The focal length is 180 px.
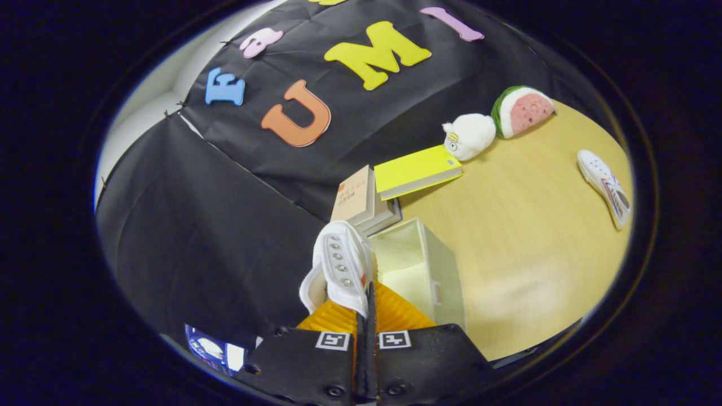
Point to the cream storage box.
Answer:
(446, 265)

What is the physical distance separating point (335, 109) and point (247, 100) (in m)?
0.484

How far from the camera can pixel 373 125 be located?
0.701 meters

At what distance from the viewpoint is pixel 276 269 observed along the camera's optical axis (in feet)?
2.577

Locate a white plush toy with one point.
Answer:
(469, 135)

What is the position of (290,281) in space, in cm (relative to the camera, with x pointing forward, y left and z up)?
(80.6, 38.9, -43.9)

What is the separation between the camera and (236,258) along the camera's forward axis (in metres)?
0.668

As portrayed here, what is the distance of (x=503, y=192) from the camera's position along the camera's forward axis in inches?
13.94

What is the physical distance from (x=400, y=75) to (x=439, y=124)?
299 millimetres

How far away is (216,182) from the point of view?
69.4cm

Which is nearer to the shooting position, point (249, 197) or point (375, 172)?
point (375, 172)

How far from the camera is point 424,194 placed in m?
0.576

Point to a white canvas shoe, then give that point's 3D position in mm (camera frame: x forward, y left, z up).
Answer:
(338, 265), at (126, 20, -49)

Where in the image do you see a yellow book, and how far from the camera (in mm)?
[415,171], 537 mm

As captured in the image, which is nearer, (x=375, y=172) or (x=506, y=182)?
(x=506, y=182)

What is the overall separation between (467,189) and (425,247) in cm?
30.3

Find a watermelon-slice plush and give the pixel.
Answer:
[522,110]

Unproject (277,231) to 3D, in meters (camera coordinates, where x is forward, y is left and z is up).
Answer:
(0.858, 0.463, -0.143)

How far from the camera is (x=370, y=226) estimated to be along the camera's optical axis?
22.74 inches

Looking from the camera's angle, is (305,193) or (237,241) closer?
(237,241)

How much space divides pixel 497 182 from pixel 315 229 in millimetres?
918

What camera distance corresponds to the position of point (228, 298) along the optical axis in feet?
1.820
